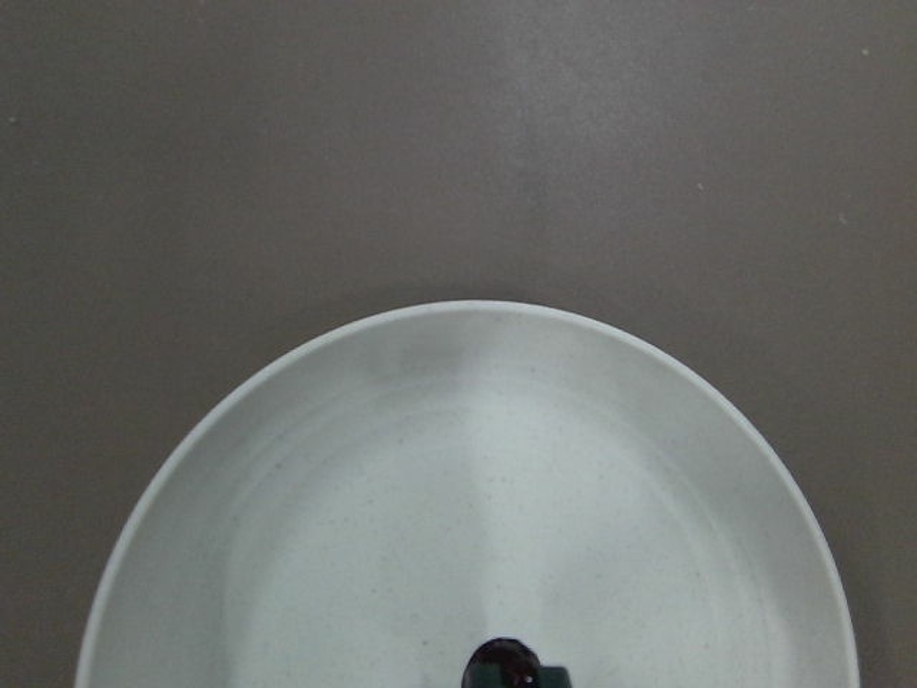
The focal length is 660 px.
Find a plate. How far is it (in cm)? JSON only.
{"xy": [444, 479], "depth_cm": 19.5}
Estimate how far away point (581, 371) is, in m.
0.19
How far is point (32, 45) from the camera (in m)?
0.21
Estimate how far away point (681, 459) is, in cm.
19.4
